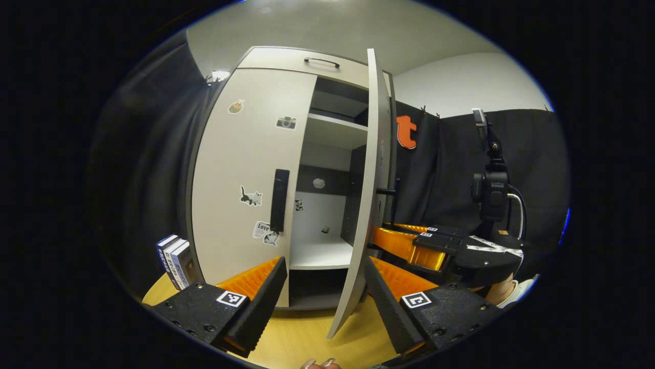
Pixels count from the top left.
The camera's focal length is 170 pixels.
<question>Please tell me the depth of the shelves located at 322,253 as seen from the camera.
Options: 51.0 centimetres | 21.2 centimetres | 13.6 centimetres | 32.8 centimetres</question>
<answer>51.0 centimetres</answer>
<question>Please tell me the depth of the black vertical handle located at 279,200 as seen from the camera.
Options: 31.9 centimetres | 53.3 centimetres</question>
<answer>31.9 centimetres</answer>
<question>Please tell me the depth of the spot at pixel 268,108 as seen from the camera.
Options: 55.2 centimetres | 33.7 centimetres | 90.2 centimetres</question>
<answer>33.7 centimetres</answer>
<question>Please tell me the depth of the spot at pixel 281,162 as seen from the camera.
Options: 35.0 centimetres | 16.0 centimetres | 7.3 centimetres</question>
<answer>35.0 centimetres</answer>
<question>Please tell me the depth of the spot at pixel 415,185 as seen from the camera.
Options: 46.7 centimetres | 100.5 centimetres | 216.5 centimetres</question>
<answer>100.5 centimetres</answer>
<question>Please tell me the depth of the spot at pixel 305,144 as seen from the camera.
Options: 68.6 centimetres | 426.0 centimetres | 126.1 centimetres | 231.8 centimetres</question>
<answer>68.6 centimetres</answer>
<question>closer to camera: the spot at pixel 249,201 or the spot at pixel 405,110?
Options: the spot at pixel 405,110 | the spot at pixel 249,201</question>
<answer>the spot at pixel 249,201</answer>
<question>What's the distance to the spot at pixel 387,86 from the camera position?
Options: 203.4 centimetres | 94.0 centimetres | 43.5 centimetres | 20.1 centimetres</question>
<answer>43.5 centimetres</answer>
